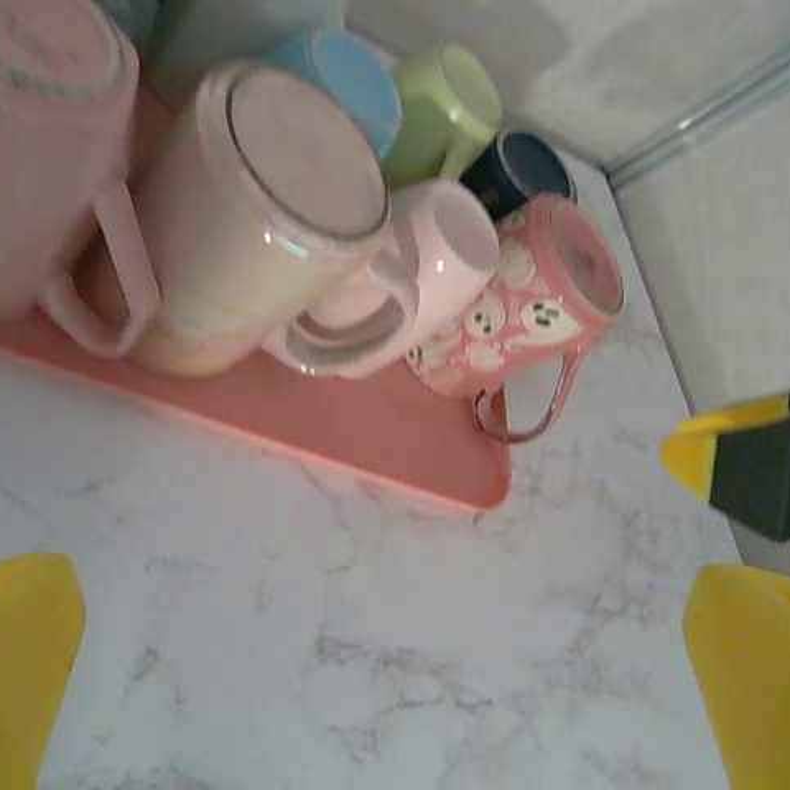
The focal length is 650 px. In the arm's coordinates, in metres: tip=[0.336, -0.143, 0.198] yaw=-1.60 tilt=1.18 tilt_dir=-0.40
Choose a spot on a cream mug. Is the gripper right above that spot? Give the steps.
Cream mug: pixel (260, 196)
Spot straight below the gripper: (21, 679)
Gap right in the picture ≈ 0.002 m
Gap up in the picture ≈ 0.135 m
Picture right, in the arm's axes = (cos(yaw), sin(yaw)) = (cos(-1.60), sin(-1.60)) = (-0.029, -1.000)
Picture up, in the arm's axes = (-sin(yaw), cos(yaw)) = (1.000, -0.029)
Move = gap right × picture right + gap up × picture up = 0.002 × (-0.029, -1.000) + 0.135 × (1.000, -0.029) = (0.135, -0.006) m
Target = tip + move = (0.336, -0.143) + (0.135, -0.006) = (0.471, -0.149) m
Distance to move = √(0.135² + (-0.006)²) = 0.135 m
Lined up (within 0.02 m)? 0.135 ≥ 0.02, so no
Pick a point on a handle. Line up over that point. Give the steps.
Handle: pixel (63, 305)
Spot straight below the gripper: (21, 679)
Gap right in the picture ≈ -0.028 m (measured parallel to the ground, though from here the point appears right of the landing spot)
Gap up in the picture ≈ 0.130 m
Picture right, in the arm's axes = (cos(yaw), sin(yaw)) = (cos(-1.60), sin(-1.60)) = (-0.029, -1.000)
Picture up, in the arm's axes = (-sin(yaw), cos(yaw)) = (1.000, -0.029)
Move = gap right × picture right + gap up × picture up = -0.028 × (-0.029, -1.000) + 0.130 × (1.000, -0.029) = (0.131, 0.024) m
Target = tip + move = (0.336, -0.143) + (0.131, 0.024) = (0.467, -0.119) m
Distance to move = √(0.131² + 0.024²) = 0.133 m
Lined up to begin with (within 0.02 m)? 0.133 ≥ 0.02, so no
